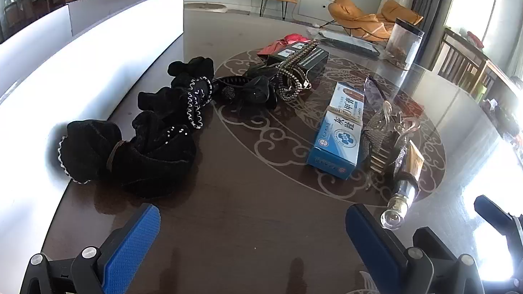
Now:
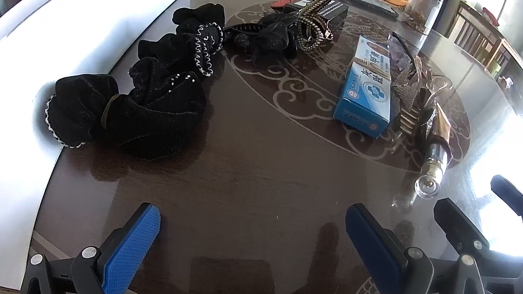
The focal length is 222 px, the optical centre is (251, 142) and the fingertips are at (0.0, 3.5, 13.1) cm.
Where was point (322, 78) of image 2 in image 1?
[300, 126]
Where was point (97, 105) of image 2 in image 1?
[103, 150]
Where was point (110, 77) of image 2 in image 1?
[114, 124]
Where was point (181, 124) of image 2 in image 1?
[175, 171]
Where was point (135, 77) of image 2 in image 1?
[137, 129]
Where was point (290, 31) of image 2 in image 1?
[271, 83]
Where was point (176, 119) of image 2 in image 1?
[171, 167]
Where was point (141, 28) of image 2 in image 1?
[138, 73]
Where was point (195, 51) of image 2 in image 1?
[188, 105]
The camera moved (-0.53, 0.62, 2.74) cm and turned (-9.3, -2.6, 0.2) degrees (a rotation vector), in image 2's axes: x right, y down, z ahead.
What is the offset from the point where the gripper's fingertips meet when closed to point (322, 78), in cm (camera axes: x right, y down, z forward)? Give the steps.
Match in image 1: (300, 126)
Lens distortion: too large to triangulate
Depth by eye ~ 19.4 cm
Right of the camera ~ 6.7 cm
Down from the camera ~ -6.0 cm
From the fingertips = (right, down, depth) - fingertips = (6.7, -6.0, 19.4) - (0.0, 3.5, 13.1) = (6.7, -9.5, 6.3) cm
If I closed now, would that point be between the fingertips? no
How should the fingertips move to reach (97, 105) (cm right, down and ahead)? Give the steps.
Match in image 1: (103, 150)
Lens distortion: too large to triangulate
Depth by eye ~ 11.1 cm
Right of the camera ~ -9.4 cm
Down from the camera ~ -2.2 cm
From the fingertips = (right, down, depth) - fingertips = (-9.4, -2.2, 11.1) - (0.0, 3.5, 13.1) = (-9.4, -5.7, -2.0) cm
If I closed now, would that point be between the fingertips? no
